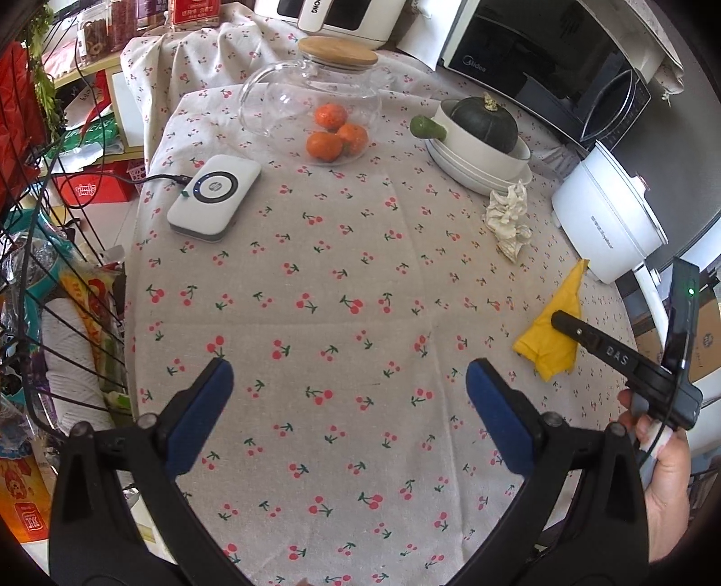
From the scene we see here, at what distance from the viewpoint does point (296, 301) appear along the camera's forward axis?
206 mm

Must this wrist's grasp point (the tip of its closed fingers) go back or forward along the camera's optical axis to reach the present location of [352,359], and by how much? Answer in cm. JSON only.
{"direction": "forward", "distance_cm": 6.6}

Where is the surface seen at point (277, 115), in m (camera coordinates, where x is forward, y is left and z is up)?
(0.243, 0.074, 0.174)

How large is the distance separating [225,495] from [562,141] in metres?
0.774

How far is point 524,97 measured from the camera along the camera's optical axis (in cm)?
30.7

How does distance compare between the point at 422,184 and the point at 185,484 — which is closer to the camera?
the point at 185,484

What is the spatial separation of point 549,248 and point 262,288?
401mm

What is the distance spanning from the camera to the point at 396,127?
1.201 ft

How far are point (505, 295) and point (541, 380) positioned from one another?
10.5 cm

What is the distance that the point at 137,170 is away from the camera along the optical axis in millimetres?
475

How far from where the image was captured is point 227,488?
0.130 metres

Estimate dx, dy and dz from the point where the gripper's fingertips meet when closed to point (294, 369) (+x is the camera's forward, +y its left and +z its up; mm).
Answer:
(52, 38, -24)

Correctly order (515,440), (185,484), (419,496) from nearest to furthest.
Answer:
(515,440) → (185,484) → (419,496)

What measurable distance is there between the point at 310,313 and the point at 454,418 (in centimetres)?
14.3

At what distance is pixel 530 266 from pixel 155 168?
1.505 feet

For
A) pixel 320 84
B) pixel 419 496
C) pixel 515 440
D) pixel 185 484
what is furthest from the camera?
pixel 320 84

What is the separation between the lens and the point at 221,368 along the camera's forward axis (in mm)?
94

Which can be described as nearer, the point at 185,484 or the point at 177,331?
the point at 185,484

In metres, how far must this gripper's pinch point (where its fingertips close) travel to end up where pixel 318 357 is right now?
0.066

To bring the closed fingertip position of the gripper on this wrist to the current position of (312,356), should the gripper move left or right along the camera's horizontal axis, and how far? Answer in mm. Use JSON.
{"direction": "left", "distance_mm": 25}

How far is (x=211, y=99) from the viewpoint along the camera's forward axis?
28.5 centimetres

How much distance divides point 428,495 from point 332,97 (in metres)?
0.376

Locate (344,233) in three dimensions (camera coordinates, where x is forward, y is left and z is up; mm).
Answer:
(248, 4, 45)

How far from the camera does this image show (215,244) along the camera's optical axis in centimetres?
20.8

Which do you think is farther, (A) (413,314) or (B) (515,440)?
(A) (413,314)

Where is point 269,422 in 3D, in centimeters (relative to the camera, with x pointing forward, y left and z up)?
(16.1, 5.2, -9.1)

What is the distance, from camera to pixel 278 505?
0.438 ft
